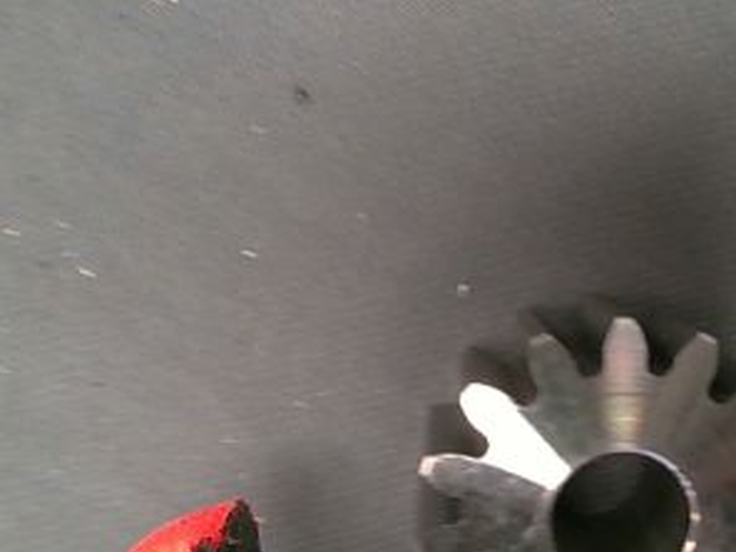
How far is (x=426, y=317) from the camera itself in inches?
4.56

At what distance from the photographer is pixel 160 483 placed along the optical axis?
0.393 feet

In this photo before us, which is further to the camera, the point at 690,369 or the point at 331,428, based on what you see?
the point at 331,428

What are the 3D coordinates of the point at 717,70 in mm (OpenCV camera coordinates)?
(42, -25, 111)

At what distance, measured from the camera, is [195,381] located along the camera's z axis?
11.8 centimetres

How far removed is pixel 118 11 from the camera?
11.5 centimetres

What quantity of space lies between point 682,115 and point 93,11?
2.67 inches

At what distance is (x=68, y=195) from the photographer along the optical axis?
0.386ft

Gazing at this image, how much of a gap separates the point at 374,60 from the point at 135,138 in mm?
28

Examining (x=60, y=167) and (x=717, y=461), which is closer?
(x=717, y=461)

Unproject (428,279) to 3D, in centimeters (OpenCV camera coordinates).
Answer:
(0.7, 0.0, 11.6)

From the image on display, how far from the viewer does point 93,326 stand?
4.68 inches

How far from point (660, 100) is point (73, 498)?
84 mm

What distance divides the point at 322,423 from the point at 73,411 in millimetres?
28

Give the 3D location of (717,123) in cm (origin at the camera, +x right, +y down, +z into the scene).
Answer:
(4.2, -1.9, 11.2)

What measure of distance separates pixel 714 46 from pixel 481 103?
1.14 inches

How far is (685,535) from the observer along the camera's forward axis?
95mm

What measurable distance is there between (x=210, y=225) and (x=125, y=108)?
16 millimetres

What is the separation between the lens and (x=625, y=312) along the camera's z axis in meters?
0.114

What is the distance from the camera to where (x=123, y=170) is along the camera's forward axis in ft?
0.384
